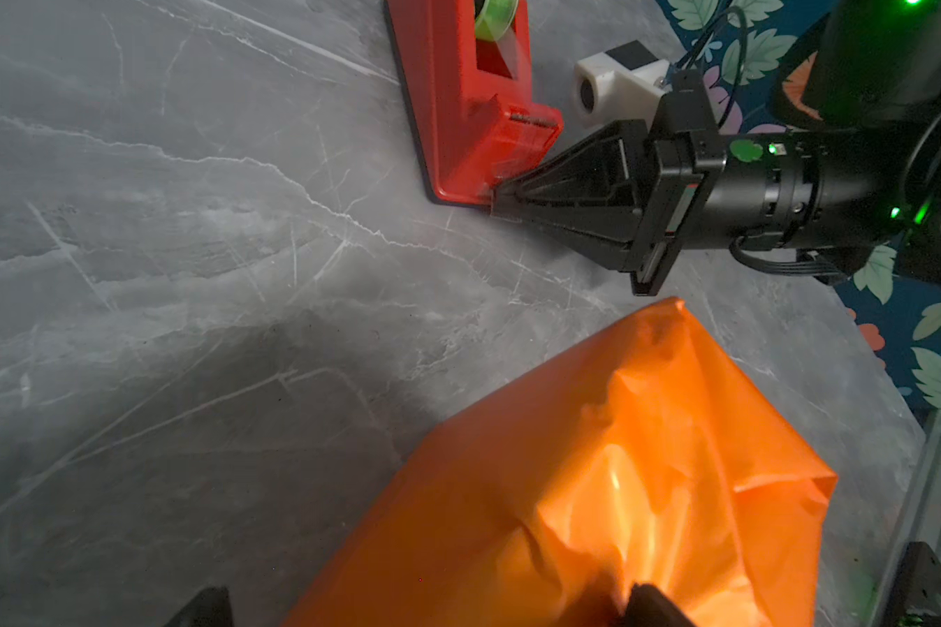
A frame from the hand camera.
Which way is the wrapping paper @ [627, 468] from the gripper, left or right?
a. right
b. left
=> a. right
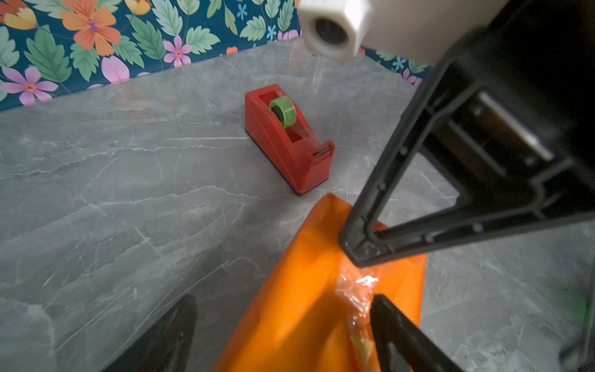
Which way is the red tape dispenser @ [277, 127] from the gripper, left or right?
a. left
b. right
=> a. left
